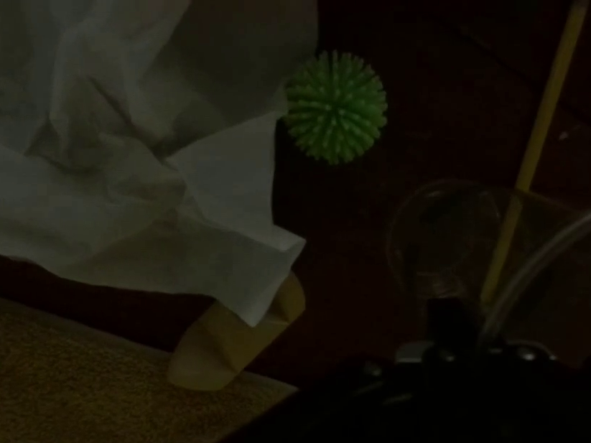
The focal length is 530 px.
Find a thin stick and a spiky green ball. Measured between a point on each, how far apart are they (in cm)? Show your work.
Thin stick: pixel (542, 136), depth ~ 23.9 cm
Spiky green ball: pixel (337, 108), depth ~ 18.4 cm
Gap across the image ~ 9.1 cm
Depth gap = 23.9 - 18.4 = 5.5 cm
Straight-line distance = sqrt(gap across the image**2 + depth gap**2) = sqrt(9.1**2 + 5.5**2) = 10.6 cm
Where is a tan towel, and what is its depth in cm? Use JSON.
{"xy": [8, 416], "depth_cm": 23.0}
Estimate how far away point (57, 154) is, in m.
0.183
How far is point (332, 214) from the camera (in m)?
0.232
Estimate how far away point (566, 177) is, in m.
0.255
